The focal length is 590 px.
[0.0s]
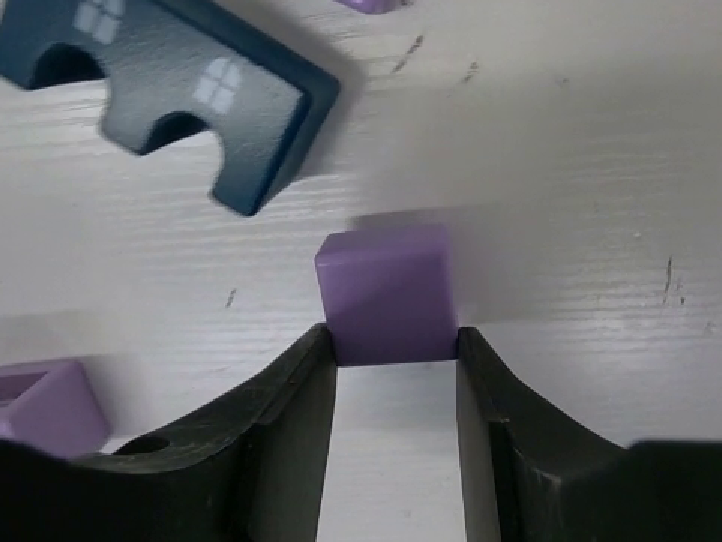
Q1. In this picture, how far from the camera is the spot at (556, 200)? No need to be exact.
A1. The z-distance from the camera to the spot at (556, 200) is 140 mm.

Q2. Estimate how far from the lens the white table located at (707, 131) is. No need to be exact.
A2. The camera sees the white table located at (707, 131) at a depth of 128 mm.

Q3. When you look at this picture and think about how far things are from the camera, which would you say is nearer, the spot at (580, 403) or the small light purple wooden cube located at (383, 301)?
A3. Looking at the spot at (580, 403) and the small light purple wooden cube located at (383, 301), what sits nearer the lens is the small light purple wooden cube located at (383, 301).

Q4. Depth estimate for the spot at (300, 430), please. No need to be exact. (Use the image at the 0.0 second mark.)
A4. The camera depth at the spot at (300, 430) is 102 mm.

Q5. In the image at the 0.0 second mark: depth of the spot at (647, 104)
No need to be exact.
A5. The distance between the camera and the spot at (647, 104) comes out to 128 mm.

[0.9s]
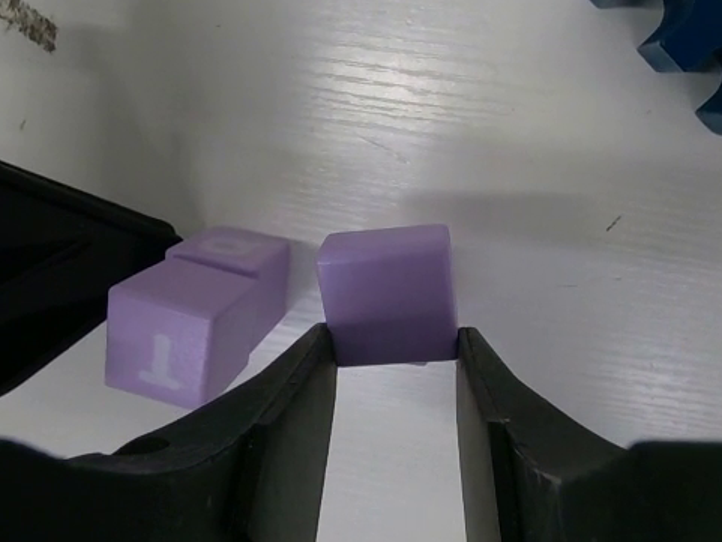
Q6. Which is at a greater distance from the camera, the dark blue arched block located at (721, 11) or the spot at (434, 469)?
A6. Between the dark blue arched block located at (721, 11) and the spot at (434, 469), the more distant from the lens is the spot at (434, 469).

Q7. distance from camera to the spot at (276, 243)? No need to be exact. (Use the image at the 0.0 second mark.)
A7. The depth of the spot at (276, 243) is 158 mm.

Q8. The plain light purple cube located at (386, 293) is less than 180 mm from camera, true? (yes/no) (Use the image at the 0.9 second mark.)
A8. Yes

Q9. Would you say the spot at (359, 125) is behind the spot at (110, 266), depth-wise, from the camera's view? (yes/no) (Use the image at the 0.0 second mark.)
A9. No

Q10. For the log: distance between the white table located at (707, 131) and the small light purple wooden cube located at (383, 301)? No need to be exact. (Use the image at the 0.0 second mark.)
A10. The 3D distance between the white table located at (707, 131) and the small light purple wooden cube located at (383, 301) comes to 84 mm.

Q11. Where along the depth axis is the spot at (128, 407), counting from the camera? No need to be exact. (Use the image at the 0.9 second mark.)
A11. The distance from the camera to the spot at (128, 407) is 244 mm.

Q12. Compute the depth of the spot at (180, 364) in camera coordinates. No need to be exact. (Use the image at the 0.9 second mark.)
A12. The distance from the camera to the spot at (180, 364) is 156 mm.

